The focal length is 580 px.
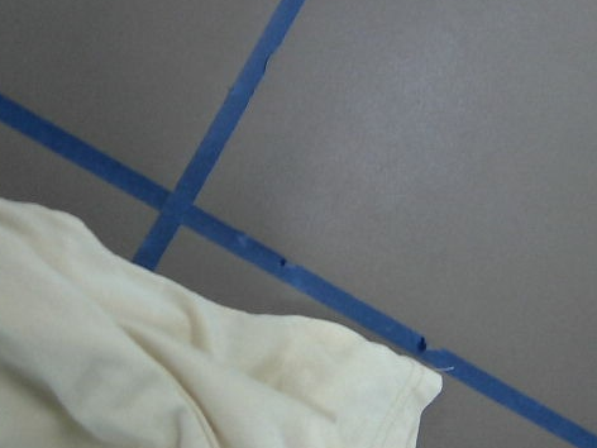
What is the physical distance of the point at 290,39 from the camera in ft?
0.902

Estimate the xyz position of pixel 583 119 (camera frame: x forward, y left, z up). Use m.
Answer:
(0.323, -0.153, 0.056)

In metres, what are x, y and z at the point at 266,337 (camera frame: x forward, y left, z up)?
(0.238, 0.013, -0.046)

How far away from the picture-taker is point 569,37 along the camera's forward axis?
329 mm

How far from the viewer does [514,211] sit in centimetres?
29.9

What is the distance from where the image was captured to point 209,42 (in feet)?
0.863

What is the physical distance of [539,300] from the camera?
295 mm

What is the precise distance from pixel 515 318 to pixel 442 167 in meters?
0.081

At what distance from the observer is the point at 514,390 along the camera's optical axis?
28.3cm

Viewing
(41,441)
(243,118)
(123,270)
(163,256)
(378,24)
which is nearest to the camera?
(41,441)

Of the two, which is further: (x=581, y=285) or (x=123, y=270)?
(x=581, y=285)

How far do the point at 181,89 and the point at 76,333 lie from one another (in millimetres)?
123

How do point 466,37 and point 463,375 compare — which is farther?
point 466,37

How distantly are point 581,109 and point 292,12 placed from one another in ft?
0.545

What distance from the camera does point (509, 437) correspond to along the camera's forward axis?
0.279 m

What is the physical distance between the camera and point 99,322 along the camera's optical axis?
0.598 feet

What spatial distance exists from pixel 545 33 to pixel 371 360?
8.13 inches

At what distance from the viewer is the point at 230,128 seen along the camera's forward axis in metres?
0.259

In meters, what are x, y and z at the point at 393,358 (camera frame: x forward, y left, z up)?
(0.250, -0.040, -0.057)

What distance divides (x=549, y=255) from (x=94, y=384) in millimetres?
229

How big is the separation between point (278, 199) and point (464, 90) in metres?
0.116

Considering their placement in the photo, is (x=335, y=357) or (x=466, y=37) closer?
(x=335, y=357)

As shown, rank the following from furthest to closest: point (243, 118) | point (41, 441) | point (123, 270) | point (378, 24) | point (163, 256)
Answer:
point (378, 24) > point (243, 118) > point (163, 256) > point (123, 270) > point (41, 441)
